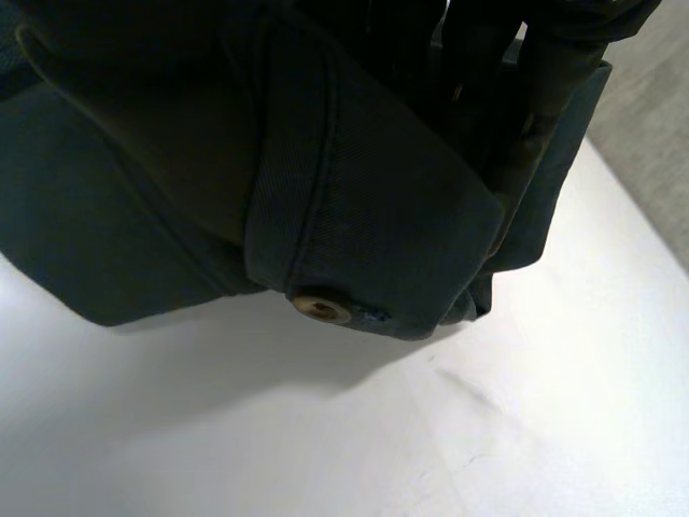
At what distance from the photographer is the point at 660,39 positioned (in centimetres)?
53.6

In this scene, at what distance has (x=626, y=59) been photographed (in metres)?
0.566

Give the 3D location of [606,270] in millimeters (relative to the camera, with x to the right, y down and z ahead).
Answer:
(279, 17, 441)

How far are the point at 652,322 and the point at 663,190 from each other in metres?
0.219

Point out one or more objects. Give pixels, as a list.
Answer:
- small metal button [320,309]
- garment [355,194]

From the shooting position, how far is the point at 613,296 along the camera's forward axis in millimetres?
422

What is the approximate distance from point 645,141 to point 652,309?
249 mm

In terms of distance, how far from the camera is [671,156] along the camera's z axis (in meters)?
0.544

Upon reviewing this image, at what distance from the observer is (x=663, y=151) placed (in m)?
0.549

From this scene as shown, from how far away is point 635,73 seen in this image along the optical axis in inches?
22.05

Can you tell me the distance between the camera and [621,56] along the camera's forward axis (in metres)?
0.569

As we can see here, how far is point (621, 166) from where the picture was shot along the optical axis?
586mm

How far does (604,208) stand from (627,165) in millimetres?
126

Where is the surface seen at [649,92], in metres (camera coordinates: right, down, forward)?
(0.406, -0.214, 0.552)
